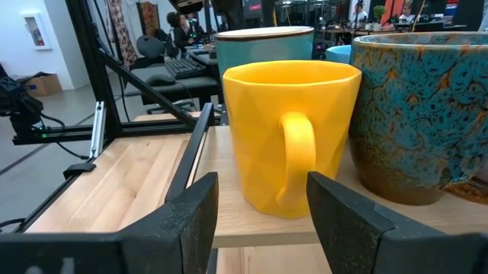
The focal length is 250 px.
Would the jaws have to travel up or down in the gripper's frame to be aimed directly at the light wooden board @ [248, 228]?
Down.

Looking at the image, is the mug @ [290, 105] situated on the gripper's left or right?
Right.

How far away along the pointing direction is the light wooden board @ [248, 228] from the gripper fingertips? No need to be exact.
4 centimeters.

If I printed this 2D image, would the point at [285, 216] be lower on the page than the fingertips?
Yes.

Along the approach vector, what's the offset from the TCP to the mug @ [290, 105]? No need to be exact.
3 centimeters.

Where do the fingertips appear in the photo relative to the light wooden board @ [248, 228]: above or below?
Above.

